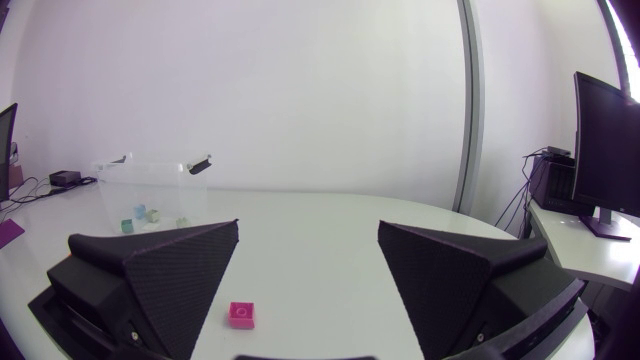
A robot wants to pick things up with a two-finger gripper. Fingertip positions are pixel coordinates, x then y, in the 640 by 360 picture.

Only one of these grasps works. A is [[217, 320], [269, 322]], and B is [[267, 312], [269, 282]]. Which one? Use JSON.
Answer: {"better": "A", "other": "misses"}

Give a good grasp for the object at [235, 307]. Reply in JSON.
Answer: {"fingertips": [[223, 317], [263, 319]]}

